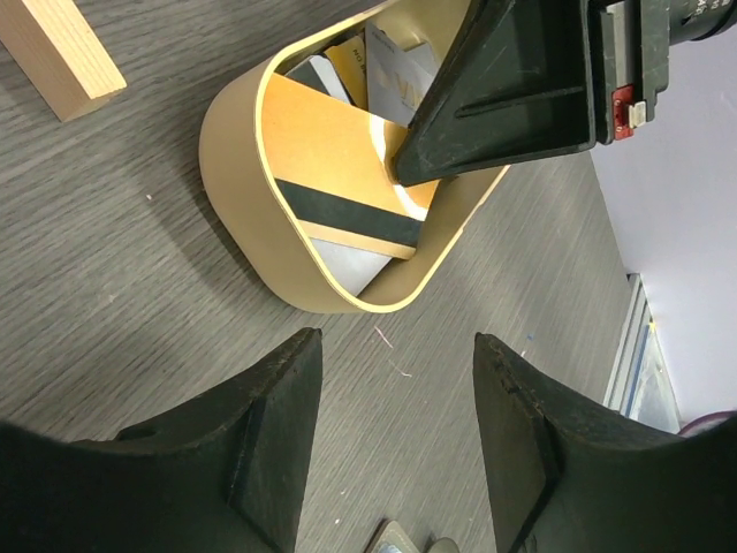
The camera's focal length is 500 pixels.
The left-right offset of the oval beige tray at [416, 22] with respect to the end effector is 0.009 metres to the right.
